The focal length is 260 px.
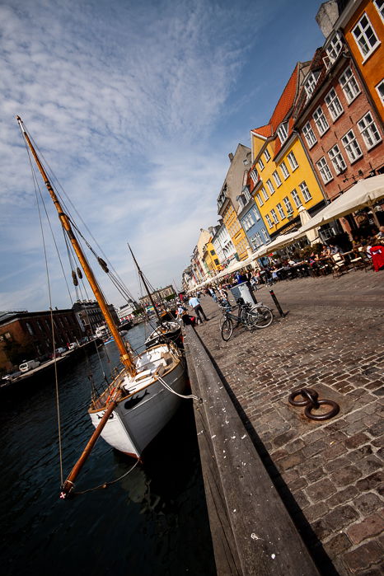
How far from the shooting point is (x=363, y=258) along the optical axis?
12057 mm

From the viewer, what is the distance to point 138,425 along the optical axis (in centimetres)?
723

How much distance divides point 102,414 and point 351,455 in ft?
20.4

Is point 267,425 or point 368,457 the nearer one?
point 368,457

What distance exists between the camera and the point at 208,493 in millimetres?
3563

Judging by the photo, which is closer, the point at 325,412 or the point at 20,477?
the point at 325,412

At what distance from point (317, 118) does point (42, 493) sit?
24.8m

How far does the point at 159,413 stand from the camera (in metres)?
7.87

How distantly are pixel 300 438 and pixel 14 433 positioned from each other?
64.4 ft

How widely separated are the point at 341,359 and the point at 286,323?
414cm

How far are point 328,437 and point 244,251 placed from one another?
4325 centimetres

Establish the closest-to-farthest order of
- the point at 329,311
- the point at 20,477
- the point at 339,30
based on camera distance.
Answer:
the point at 329,311 → the point at 20,477 → the point at 339,30

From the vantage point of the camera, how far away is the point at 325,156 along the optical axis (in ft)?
61.3

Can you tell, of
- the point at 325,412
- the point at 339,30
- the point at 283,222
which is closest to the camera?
the point at 325,412

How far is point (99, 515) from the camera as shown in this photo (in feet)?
20.4

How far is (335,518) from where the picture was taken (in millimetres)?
2401

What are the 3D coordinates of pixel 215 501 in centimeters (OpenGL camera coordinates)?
(30, -271, -333)

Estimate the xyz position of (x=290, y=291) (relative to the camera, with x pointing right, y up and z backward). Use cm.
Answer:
(568, -20, -1516)

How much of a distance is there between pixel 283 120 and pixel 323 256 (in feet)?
46.7

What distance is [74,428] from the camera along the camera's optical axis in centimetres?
1302

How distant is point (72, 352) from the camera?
1881 inches

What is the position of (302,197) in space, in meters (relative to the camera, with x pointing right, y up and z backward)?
(9.62, 7.90, -22.98)

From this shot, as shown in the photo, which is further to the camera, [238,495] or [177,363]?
[177,363]
